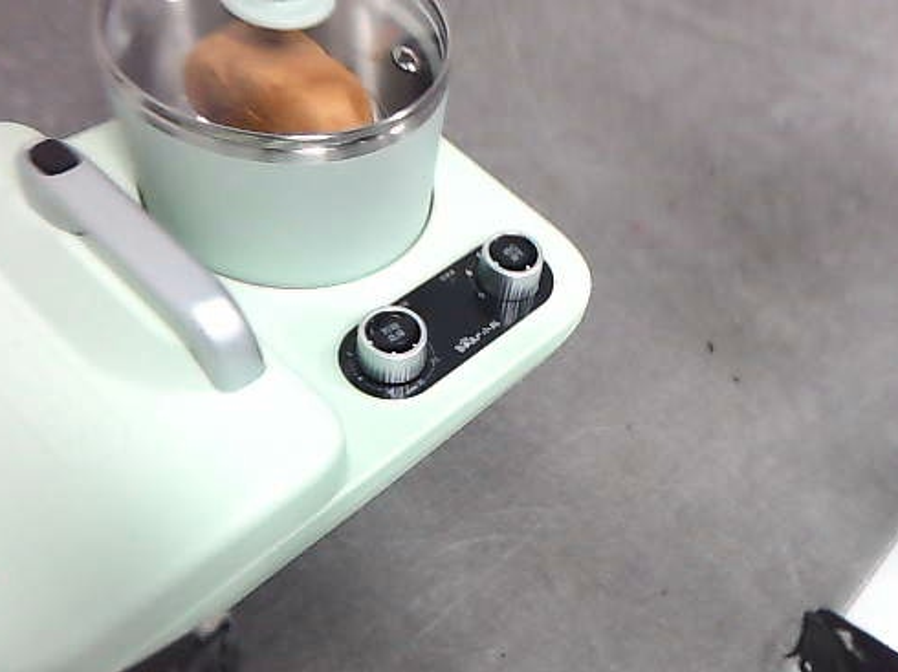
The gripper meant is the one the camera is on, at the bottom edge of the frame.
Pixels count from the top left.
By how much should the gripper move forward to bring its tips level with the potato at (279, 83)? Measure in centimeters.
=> About 30.3 cm.
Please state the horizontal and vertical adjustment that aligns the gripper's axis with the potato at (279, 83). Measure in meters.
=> Go 0.110 m to the left and 0.090 m up.
